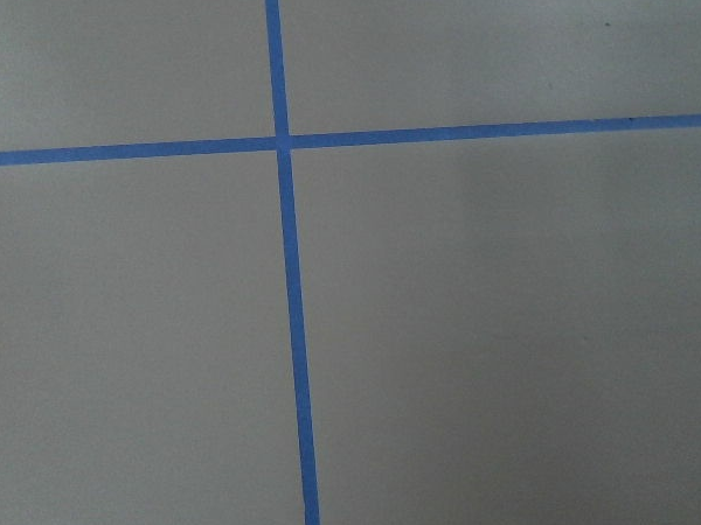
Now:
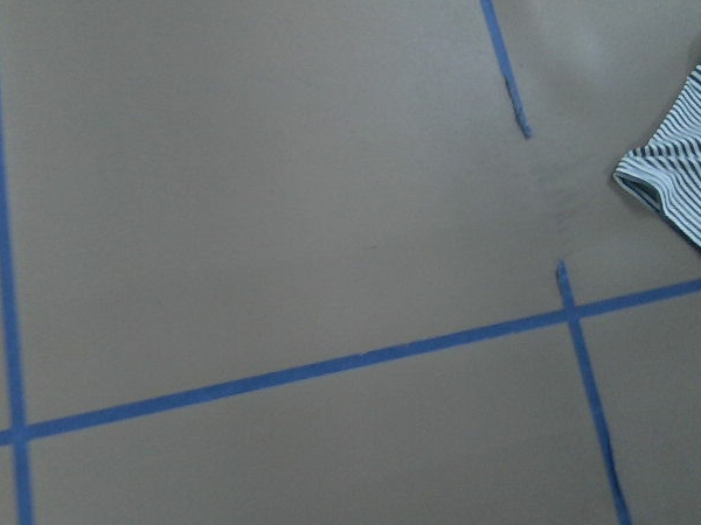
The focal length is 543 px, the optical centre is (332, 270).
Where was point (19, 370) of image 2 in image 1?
[286, 86]
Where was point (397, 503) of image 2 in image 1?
[612, 257]
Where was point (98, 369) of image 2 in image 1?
[355, 96]
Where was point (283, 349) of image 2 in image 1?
[521, 104]
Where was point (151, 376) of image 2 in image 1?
[401, 110]
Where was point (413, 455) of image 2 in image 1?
[630, 218]
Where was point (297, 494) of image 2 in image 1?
[522, 233]
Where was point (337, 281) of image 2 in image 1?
[575, 51]
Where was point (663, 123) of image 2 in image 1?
out of view
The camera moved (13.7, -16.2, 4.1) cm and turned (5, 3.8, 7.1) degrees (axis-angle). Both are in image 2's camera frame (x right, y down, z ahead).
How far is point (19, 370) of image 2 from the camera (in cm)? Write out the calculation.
Match in image 1: (286, 86)
Lens distortion: small
Without the rotation = (286, 86) rotated by (-5, -3.8, -7.1) degrees = (232, 145)
Disparity in y = 145 − 370 = -225 px
Pixels from centre = 145 − 270 = -125 px
Depth = (focal length × move down − pixels from centre × move ahead) ÷ disparity = (543 × (-16.2) − (-125) × 4.1) ÷ (-225) = (-8796.6 − (-512.5)) ÷ (-225) = -8284.1 ÷ (-225) = 36.8 cm
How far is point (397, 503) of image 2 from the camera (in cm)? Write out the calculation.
Match in image 1: (612, 257)
Lens distortion: small
Without the rotation = (612, 257) rotated by (-5, -3.8, -7.1) degrees = (567, 273)
Disparity in y = 273 − 503 = -230 px
Pixels from centre = 273 − 270 = 3 px
Depth = (focal length × move down − pixels from centre × move ahead) ÷ disparity = (543 × (-16.2) − 3 × 4.1) ÷ (-230) = (-8796.6 − 12.3) ÷ (-230) = -8808.9 ÷ (-230) = 38.3 cm
